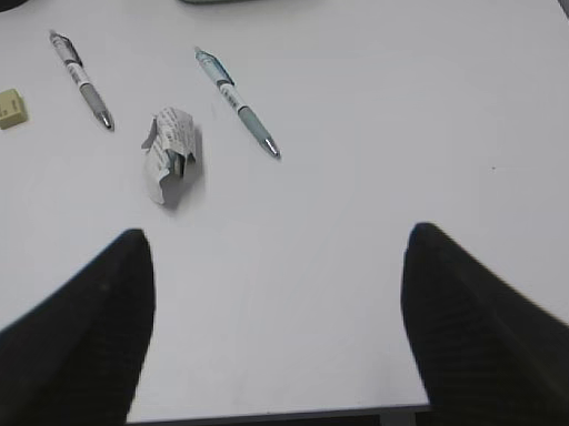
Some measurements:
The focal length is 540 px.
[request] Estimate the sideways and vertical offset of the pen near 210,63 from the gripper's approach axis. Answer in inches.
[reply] left 2.1 inches, then down 2.1 inches
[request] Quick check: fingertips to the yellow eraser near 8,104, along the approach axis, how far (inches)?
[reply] approx. 13.3 inches
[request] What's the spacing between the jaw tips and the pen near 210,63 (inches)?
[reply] approx. 15.0 inches
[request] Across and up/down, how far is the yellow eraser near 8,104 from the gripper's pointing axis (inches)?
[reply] left 8.6 inches, then down 3.1 inches
